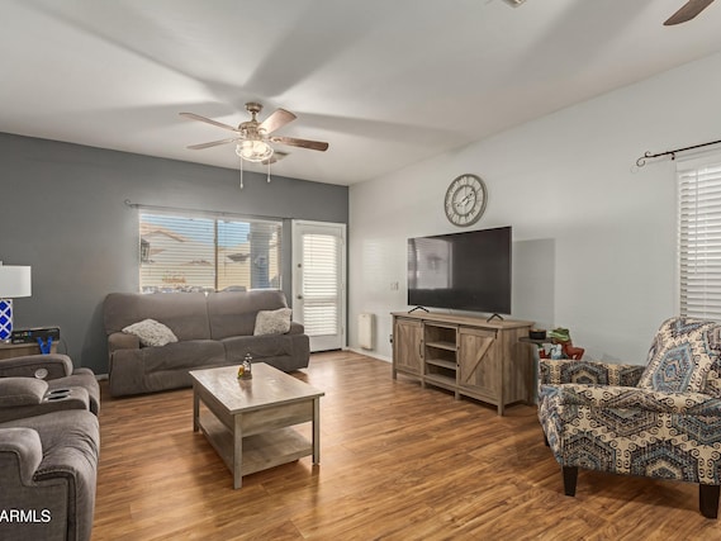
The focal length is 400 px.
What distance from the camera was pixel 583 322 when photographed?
344cm

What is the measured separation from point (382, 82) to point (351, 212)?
3611 mm

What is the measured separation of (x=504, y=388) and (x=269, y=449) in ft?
6.85

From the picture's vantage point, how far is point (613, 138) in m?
3.26

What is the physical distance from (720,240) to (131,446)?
4.35 meters

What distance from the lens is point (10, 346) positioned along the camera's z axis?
3571 millimetres

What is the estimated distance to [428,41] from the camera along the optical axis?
2.55m

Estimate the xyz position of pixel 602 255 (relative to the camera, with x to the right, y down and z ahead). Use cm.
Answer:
(202, -13, 331)

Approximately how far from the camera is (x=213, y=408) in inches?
105

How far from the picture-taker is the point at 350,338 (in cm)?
658

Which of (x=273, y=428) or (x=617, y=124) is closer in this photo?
(x=273, y=428)

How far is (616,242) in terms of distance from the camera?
322 centimetres

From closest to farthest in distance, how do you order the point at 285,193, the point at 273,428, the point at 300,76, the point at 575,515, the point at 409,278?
the point at 575,515 → the point at 273,428 → the point at 300,76 → the point at 409,278 → the point at 285,193

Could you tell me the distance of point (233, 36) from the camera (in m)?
2.50

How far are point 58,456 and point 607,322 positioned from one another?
367cm

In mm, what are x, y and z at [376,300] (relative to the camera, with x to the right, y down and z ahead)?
(249, 454, 5990)

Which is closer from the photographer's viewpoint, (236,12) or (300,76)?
(236,12)

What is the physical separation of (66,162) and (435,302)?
4492mm

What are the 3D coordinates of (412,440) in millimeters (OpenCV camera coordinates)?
(390, 1270, 2992)

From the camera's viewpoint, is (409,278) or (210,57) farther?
(409,278)

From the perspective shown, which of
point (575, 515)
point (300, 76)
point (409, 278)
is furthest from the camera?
point (409, 278)

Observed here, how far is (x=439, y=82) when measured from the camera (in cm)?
311

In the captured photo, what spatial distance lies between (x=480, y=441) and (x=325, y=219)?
4.34 metres
